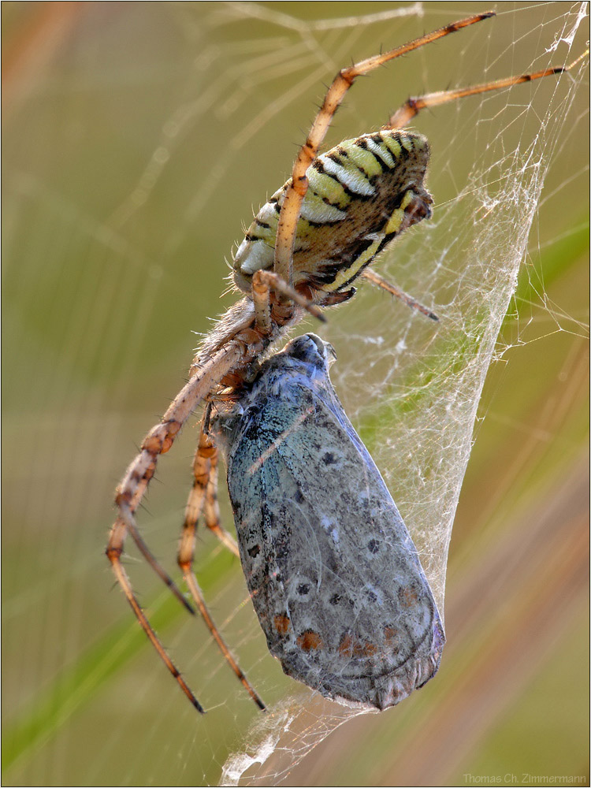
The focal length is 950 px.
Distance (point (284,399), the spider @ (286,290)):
5 mm
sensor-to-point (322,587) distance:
40 mm
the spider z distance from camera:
44 mm
